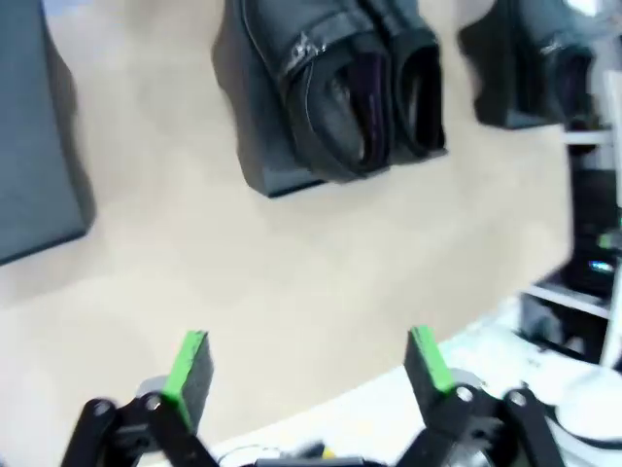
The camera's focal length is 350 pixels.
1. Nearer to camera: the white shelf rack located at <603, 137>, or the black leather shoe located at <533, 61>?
the black leather shoe
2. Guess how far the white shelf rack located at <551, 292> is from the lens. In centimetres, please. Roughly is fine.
approx. 182 cm
